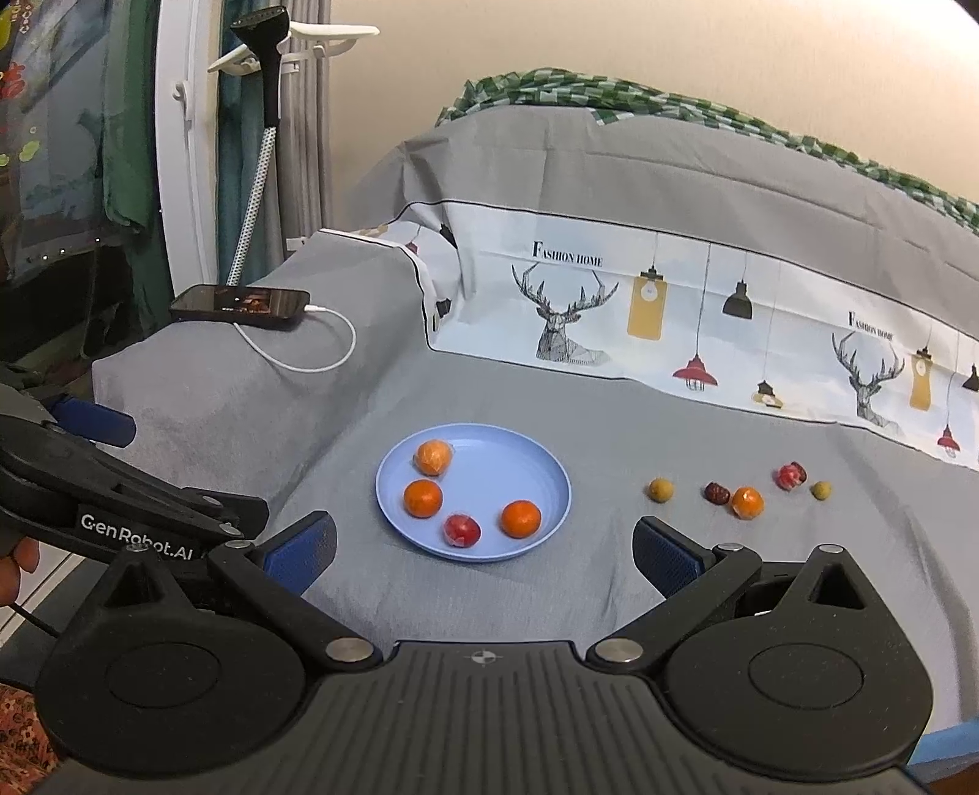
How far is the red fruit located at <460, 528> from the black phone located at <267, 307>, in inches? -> ~12.3 inches
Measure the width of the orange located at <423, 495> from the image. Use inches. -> The orange located at <423, 495>: about 1.5 inches.
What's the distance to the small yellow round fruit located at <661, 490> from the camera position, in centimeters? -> Close to 48.1 centimeters.
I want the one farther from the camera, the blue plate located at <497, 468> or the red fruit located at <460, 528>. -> The blue plate is farther.
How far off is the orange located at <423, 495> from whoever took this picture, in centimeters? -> Estimated at 43.4 centimeters.
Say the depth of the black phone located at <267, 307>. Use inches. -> Somewhere near 17.8 inches.
